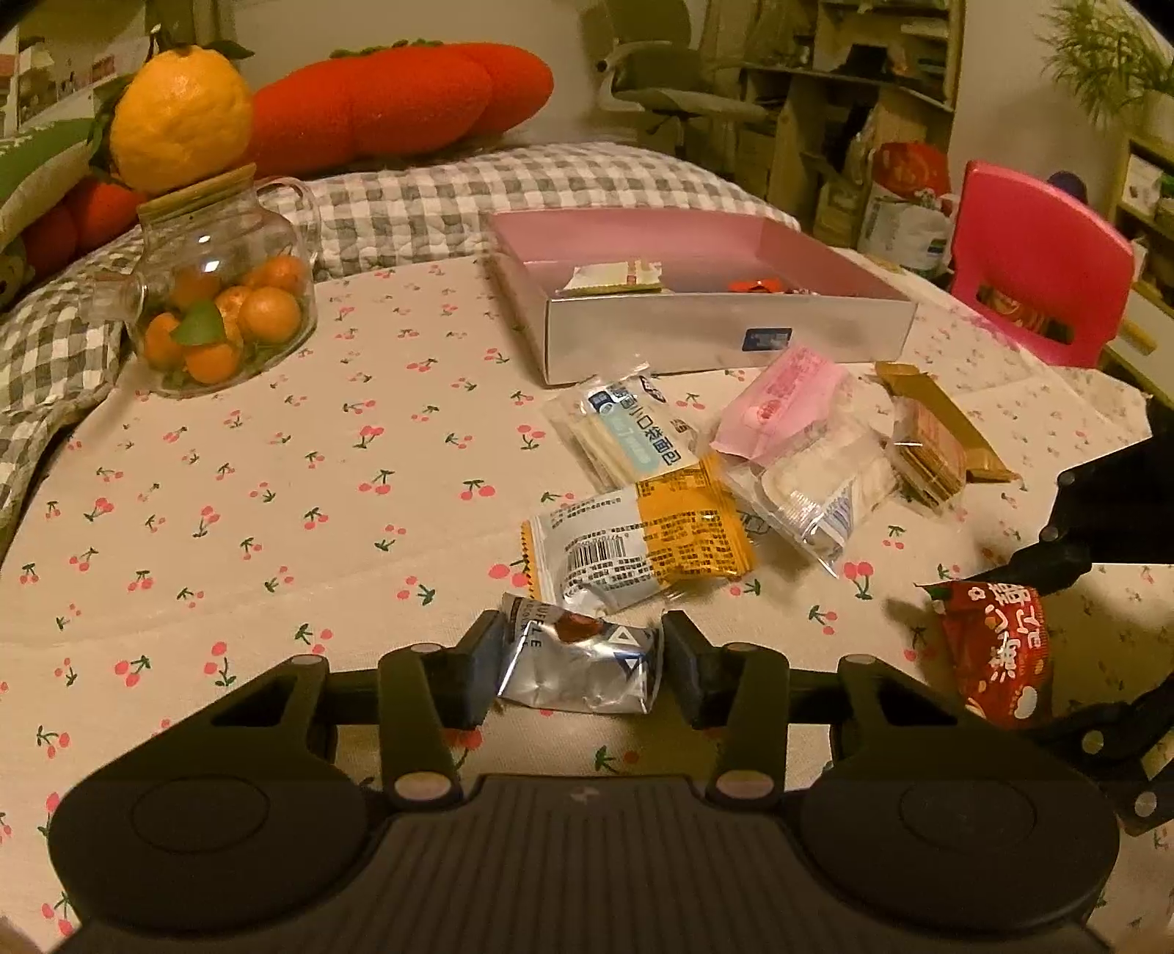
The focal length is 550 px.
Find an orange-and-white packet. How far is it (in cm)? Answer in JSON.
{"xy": [609, 551], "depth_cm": 17.3}
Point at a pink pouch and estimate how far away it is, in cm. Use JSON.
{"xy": [784, 409], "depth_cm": 22.1}
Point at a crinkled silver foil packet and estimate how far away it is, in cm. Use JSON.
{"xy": [564, 660], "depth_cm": 14.6}
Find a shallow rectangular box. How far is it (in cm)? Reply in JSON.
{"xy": [706, 326], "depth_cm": 26.9}
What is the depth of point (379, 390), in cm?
27.1
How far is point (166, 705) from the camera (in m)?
0.132
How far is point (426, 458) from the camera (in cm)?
23.1
